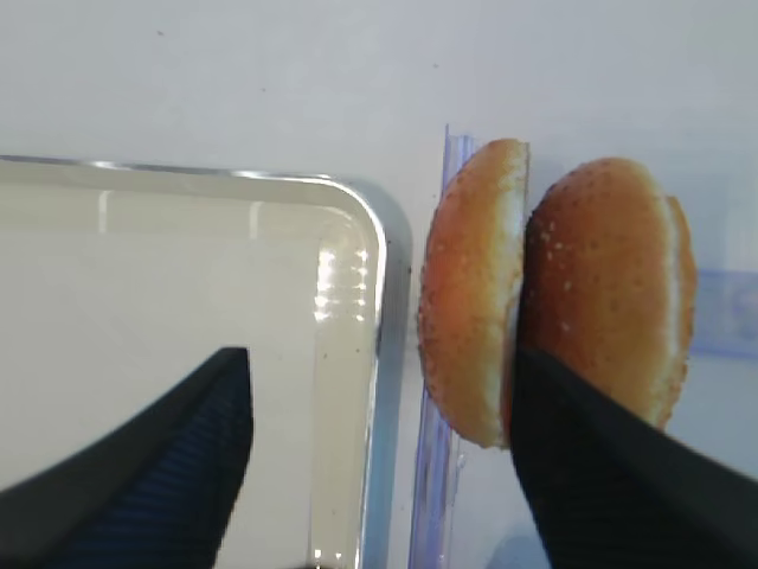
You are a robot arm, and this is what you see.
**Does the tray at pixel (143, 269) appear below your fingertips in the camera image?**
no

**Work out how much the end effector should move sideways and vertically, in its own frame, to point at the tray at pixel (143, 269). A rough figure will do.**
11cm to the left, 3cm down

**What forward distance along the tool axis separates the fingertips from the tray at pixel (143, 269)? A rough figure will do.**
around 14cm

